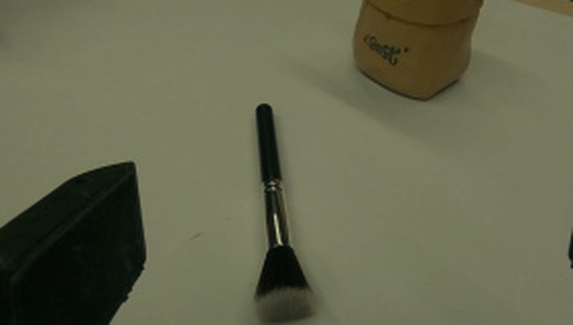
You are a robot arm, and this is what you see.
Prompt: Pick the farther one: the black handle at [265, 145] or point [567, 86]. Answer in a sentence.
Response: My answer is point [567, 86].

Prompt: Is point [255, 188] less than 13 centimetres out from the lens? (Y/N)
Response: N.

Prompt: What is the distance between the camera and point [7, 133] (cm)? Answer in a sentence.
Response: It's 30.2 centimetres away.

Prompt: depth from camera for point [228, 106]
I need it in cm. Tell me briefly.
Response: Depth: 31.2 centimetres.

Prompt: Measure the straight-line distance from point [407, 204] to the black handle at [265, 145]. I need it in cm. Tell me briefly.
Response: Close to 9.0 centimetres.

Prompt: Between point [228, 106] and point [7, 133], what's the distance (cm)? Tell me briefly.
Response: About 14.5 centimetres.

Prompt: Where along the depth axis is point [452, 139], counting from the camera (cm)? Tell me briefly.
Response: Approximately 27.5 centimetres.

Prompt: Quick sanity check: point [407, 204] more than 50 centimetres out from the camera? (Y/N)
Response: N.

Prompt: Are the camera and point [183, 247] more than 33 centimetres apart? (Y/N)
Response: N.

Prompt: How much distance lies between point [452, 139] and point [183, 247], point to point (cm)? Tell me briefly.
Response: About 17.3 centimetres, straight-line.

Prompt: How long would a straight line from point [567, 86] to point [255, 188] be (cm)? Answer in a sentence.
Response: It comes to 24.1 centimetres.

